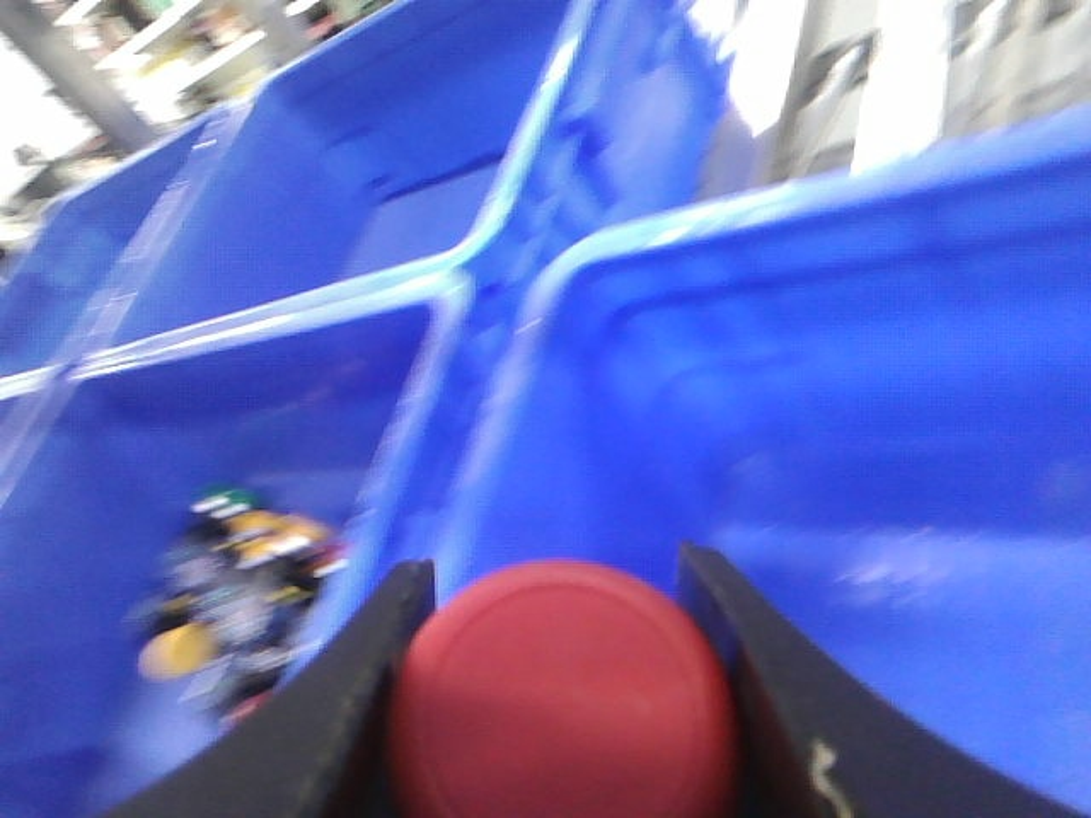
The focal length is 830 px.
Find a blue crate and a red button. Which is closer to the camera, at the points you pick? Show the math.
Blue crate: at (824, 379), depth ≈ 34.0 cm
Red button: at (563, 691), depth ≈ 8.7 cm
Comparison: 8.7 < 34.0
Closer: red button
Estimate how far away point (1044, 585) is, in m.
0.31
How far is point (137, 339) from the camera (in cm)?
64.4
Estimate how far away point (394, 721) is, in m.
0.09
